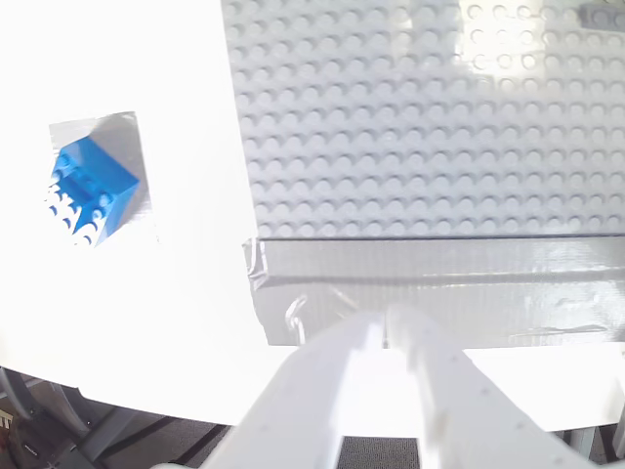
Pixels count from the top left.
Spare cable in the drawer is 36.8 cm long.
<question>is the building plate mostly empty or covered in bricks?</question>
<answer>It's mostly empty, with just a small grey piece near the top right corner.</answer>
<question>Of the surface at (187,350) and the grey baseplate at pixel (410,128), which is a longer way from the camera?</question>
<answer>the surface at (187,350)</answer>
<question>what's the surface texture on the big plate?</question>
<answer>Regular rows of round studs</answer>
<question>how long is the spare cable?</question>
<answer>36.8 cm</answer>
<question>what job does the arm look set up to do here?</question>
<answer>It looks set up to pick up toy bricks and place them on the plate.</answer>
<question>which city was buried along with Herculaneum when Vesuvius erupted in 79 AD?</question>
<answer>Pompeii was buried in that eruption.</answer>
